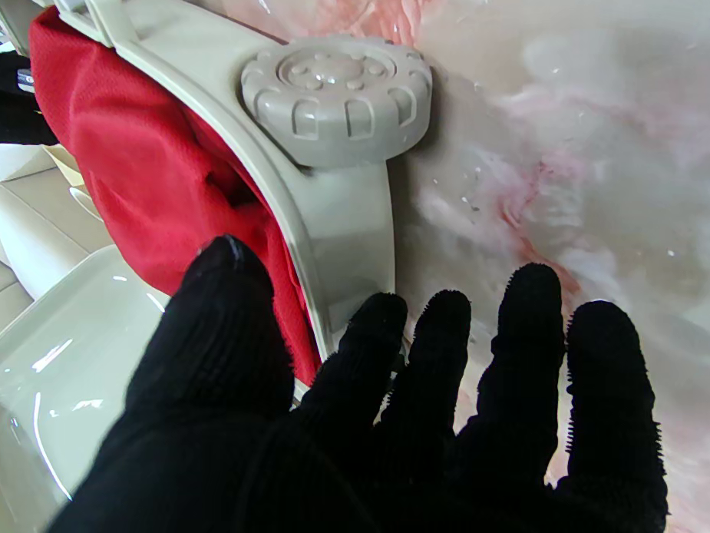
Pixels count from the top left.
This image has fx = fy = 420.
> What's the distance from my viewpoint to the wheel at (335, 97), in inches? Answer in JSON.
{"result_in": 4.6}
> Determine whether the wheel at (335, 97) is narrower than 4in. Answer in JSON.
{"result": true}
